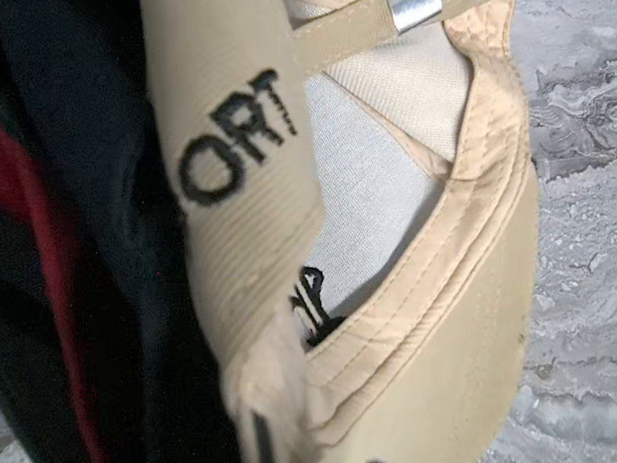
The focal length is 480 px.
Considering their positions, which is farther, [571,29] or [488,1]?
[571,29]

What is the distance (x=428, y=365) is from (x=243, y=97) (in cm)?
13.4

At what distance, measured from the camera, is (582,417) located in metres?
0.240

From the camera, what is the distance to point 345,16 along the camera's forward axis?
17.9cm

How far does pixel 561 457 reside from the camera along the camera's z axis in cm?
23.3

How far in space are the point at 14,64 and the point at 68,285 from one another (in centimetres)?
4.8

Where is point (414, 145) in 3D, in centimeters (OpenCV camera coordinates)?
(4.6, -3.6, 21.0)

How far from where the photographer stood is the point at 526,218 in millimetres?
205

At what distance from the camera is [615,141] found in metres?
0.295

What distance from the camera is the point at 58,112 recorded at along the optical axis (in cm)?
9.8

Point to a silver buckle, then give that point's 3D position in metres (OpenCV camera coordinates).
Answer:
[414,3], at (0.042, -0.084, 0.186)

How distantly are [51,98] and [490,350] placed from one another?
0.180 m

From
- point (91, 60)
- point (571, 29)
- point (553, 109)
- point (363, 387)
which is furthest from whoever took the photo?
point (571, 29)

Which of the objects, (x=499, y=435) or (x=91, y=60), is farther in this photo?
(x=499, y=435)

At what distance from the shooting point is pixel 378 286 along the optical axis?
194 mm

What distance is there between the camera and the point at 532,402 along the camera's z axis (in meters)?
0.238

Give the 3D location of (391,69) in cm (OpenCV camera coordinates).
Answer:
(3.4, -6.3, 19.8)

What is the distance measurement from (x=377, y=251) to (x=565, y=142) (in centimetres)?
16.6
